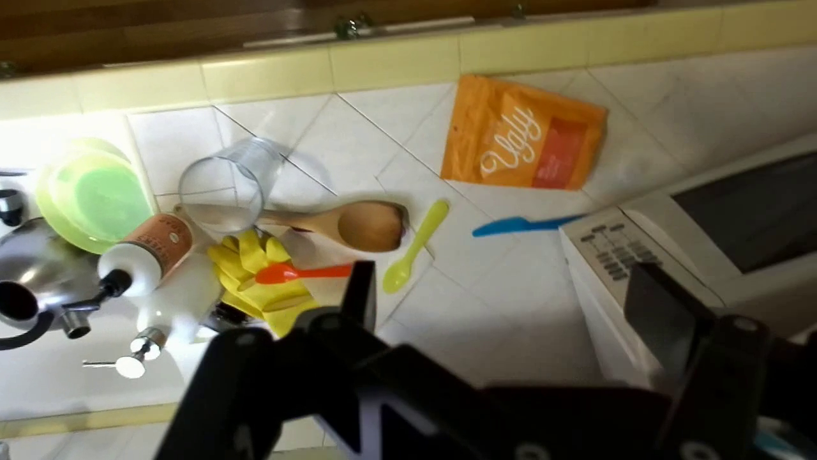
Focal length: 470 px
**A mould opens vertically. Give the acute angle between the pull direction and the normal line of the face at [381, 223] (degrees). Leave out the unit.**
23

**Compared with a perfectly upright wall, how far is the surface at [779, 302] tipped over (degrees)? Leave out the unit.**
87

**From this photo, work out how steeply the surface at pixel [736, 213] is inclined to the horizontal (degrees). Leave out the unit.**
86

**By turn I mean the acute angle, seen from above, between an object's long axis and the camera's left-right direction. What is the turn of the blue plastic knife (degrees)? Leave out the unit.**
7

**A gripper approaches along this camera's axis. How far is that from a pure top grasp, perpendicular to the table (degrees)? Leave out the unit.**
26

